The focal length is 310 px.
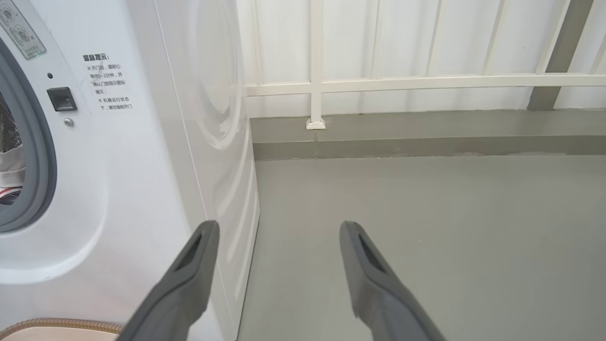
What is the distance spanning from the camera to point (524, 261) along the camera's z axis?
2.234ft

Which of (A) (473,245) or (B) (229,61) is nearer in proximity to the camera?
(B) (229,61)

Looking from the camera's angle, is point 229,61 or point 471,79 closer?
point 229,61

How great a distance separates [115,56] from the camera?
229 millimetres

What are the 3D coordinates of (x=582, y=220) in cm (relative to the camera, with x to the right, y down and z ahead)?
(67.0, 12.0, 78.2)

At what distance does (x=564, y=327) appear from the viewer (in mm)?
546

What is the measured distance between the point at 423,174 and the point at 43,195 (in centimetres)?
94.9

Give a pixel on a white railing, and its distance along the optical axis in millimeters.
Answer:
(431, 81), 1093 millimeters

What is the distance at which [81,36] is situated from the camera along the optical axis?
221mm

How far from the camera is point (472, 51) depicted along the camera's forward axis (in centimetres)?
110.9

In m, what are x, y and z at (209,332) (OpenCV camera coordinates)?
(-0.135, 0.236, 0.423)

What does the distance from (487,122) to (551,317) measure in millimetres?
769

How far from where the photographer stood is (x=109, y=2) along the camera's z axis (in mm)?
210

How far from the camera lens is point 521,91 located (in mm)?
1237

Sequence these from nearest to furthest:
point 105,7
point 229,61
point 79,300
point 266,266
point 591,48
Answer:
point 105,7 < point 79,300 < point 229,61 < point 266,266 < point 591,48

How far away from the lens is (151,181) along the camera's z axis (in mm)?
287

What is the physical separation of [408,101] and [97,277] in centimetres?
118.4

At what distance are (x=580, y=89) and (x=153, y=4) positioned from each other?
150.8 cm
